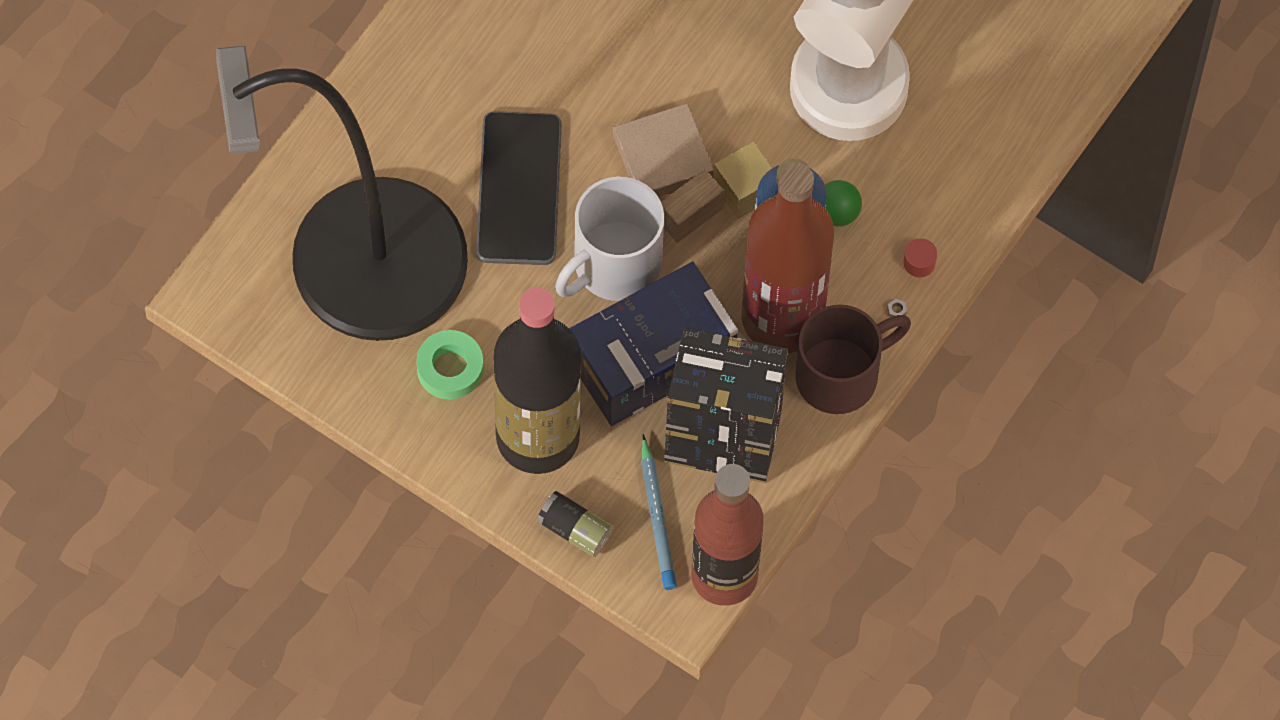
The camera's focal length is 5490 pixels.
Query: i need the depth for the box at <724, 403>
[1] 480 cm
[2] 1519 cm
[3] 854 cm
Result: [1]
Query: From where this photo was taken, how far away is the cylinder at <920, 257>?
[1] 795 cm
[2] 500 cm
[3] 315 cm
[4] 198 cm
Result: [2]
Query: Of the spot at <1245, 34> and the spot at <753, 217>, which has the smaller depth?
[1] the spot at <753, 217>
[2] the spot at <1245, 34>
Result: [1]
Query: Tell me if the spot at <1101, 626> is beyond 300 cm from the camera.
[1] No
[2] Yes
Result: [2]
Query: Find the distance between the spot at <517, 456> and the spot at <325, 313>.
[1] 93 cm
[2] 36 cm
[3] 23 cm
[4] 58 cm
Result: [3]
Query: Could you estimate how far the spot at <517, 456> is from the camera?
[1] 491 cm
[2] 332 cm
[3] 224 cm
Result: [1]
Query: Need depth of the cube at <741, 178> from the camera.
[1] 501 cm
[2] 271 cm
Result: [1]
